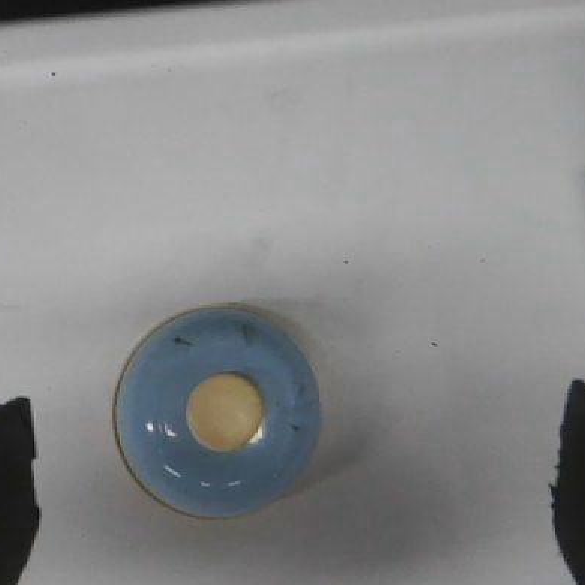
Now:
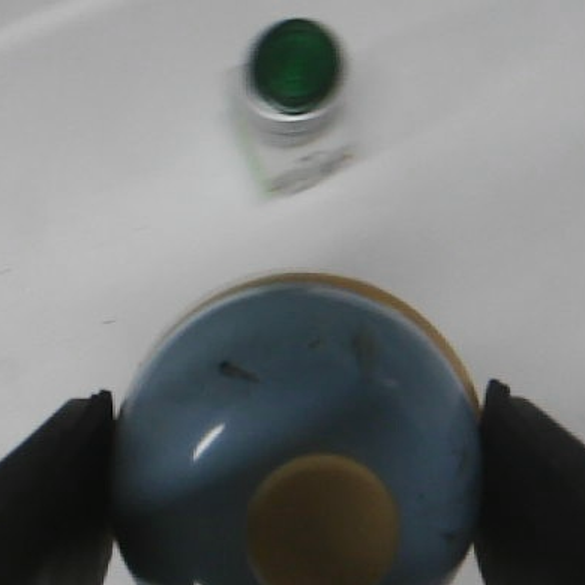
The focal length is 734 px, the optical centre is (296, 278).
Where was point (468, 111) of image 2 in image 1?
out of view
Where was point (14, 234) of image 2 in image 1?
[369, 231]
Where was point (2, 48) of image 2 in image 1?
[404, 49]
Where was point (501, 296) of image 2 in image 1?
out of view
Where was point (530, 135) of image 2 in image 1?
out of view
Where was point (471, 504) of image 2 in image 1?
on the gripper
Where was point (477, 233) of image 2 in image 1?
out of view
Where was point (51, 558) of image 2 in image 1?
on the gripper
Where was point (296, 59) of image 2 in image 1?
out of view
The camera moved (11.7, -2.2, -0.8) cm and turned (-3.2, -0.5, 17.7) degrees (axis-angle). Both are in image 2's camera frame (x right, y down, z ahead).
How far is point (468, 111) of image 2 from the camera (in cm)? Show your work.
Match in image 1: out of view, so can't triangulate
Estimated depth ≈ 27.7 cm
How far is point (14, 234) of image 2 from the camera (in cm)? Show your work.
Match in image 1: (369, 231)
Lens distortion: small
Without the rotation = (369, 231) rotated by (3.2, 0.5, -17.7) degrees = (352, 169)
Parallax in x = 352 − 14 = 338 px
Pixels from centre = 352 − 296 = 56 px
Depth = (focal length × move right − pixels from centre × move ahead) ÷ parallax = (734 × 11.7 − 56 × (-0.8)) ÷ 338 = (8587.8 − (-44.8)) ÷ 338 = 8632.6 ÷ 338 = 25.5 cm
